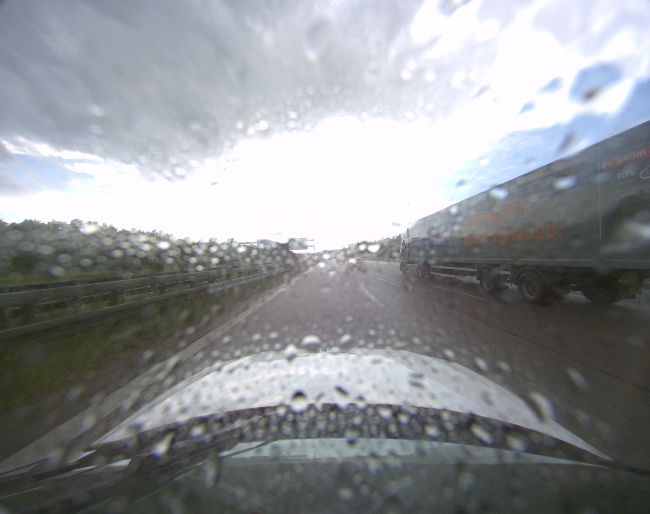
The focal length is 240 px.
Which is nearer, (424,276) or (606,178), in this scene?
(606,178)

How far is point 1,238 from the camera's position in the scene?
123 feet

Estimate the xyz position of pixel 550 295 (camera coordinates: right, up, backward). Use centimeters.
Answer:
(607, -108, -669)

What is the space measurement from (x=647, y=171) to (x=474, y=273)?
267 inches

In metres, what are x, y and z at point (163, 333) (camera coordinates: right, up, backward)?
(-3.30, -1.53, -4.83)

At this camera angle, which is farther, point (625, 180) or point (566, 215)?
point (566, 215)

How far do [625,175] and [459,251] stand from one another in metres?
6.63

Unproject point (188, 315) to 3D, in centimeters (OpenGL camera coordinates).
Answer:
(-342, -144, -592)

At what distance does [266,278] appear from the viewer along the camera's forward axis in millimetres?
16176

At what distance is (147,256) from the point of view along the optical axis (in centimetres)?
6493

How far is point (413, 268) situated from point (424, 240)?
1.99 metres

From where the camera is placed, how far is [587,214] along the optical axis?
18.8 feet

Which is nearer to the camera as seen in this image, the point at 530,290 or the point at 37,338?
the point at 37,338

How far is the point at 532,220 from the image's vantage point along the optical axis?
732 cm

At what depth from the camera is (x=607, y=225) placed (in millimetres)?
5283

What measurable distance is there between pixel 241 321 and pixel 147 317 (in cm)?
194

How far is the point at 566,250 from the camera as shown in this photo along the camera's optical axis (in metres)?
6.34

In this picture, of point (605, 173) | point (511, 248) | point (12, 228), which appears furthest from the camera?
point (12, 228)

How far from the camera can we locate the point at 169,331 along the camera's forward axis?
4.92m

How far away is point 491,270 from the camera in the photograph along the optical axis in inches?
356

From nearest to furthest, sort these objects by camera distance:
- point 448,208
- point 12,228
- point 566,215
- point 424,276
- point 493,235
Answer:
1. point 566,215
2. point 493,235
3. point 448,208
4. point 424,276
5. point 12,228

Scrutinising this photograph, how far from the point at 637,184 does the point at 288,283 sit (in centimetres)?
1314

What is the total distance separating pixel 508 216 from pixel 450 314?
177 inches
